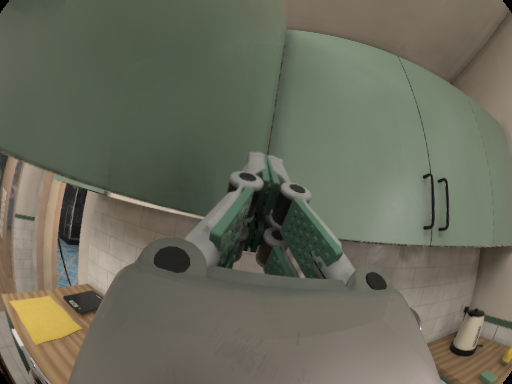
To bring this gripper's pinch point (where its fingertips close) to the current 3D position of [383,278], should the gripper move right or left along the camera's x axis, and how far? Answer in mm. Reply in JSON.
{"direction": "right", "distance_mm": 39}

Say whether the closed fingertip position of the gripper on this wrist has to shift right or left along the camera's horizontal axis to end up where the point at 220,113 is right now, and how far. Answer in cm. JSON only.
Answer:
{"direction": "left", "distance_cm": 3.4}

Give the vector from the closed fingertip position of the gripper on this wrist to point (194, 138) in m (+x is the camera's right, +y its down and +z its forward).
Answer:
(-0.046, -0.041, -0.002)

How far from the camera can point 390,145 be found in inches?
15.87

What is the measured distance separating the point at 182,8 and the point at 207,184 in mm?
140

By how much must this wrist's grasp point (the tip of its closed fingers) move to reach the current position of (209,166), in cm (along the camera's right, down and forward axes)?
(-4.1, -2.4, 2.9)

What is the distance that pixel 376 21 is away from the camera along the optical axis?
670 millimetres

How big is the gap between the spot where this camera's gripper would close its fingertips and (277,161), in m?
0.03

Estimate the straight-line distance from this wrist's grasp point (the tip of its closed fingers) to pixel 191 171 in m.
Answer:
0.05

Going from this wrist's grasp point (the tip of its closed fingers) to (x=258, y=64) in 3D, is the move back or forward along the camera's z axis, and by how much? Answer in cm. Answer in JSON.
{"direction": "forward", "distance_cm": 12.6}

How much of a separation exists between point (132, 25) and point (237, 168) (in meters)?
0.20

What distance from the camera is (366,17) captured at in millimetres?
674

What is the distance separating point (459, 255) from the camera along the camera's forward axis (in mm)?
559

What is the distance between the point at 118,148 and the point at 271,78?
15.68 inches

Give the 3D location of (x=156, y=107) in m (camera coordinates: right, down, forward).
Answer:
(-0.053, -0.045, 0.084)

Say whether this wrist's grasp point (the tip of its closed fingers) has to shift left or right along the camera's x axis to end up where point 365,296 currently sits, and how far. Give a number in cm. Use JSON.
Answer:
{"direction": "right", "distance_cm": 2.6}

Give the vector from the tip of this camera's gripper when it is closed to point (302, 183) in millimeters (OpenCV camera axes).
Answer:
(101, -21, 275)

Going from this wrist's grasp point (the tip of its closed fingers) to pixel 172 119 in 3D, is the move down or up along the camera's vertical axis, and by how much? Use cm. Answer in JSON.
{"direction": "up", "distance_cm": 4.6}

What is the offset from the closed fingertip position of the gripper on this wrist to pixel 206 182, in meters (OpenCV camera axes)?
(-0.043, -0.010, 0.028)

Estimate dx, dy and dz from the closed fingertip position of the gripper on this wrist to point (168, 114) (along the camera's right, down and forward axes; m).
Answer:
(-0.052, -0.047, -0.034)
